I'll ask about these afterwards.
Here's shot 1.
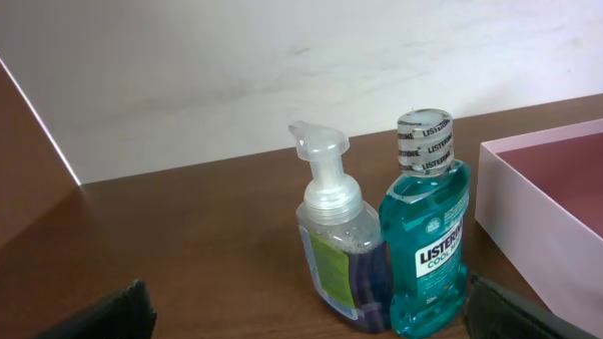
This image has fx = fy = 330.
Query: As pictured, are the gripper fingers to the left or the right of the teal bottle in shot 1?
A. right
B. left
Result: B
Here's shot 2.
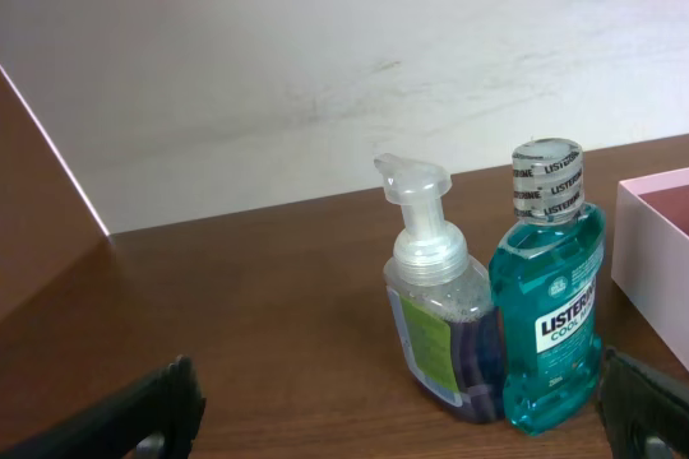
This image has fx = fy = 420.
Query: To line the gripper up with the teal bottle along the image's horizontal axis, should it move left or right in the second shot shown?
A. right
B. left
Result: A
